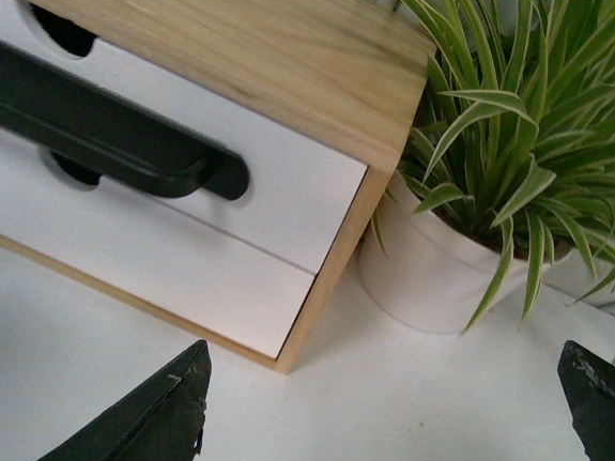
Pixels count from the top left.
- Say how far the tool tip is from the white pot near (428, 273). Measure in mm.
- That's about 272 mm.
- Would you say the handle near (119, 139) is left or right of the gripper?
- For the handle near (119, 139), it's left.
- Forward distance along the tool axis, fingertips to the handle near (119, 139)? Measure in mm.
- The handle near (119, 139): 130 mm.
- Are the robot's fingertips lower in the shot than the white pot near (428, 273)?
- Yes.
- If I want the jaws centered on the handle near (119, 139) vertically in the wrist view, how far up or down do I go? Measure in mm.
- Move 16 mm up.
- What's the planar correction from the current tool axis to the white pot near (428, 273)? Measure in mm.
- Move 64 mm right and 125 mm down.
